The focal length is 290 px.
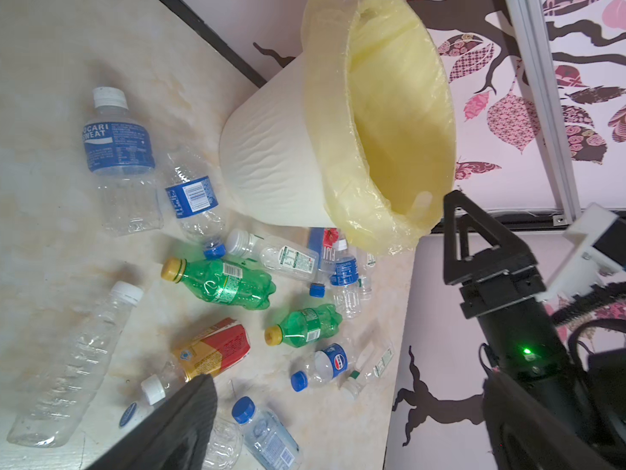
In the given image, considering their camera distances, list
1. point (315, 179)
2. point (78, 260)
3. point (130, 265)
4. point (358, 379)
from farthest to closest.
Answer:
point (358, 379), point (130, 265), point (78, 260), point (315, 179)

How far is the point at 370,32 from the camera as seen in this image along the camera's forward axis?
373mm

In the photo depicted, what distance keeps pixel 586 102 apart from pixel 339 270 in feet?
1.667

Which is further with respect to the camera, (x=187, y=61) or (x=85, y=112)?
(x=187, y=61)

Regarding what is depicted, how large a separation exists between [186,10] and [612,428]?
26.51 inches

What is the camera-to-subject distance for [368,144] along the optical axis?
531mm

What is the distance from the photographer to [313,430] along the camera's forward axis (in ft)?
1.999

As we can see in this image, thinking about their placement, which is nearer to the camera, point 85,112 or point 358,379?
point 85,112

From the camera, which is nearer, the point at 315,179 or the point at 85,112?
the point at 315,179

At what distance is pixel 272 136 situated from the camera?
362mm

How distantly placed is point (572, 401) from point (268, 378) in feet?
1.506

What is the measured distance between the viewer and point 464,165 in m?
0.663

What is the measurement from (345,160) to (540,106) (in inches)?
13.88

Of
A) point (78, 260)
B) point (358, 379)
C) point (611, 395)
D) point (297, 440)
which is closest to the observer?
point (611, 395)

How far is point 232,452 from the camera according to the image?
46.3cm

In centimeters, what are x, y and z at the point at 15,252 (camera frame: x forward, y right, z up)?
(34.5, -31.2, -1.7)

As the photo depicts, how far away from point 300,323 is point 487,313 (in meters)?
0.350

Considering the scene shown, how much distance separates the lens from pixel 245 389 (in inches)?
20.17

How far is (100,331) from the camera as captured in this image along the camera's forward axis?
1.280 ft

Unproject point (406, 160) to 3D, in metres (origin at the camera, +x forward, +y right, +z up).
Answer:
(0.479, 0.166, 0.122)

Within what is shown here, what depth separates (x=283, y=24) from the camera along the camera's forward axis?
46.3 cm

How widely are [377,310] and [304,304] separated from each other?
10.24 inches

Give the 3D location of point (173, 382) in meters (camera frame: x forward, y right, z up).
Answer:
(0.398, -0.176, -0.177)
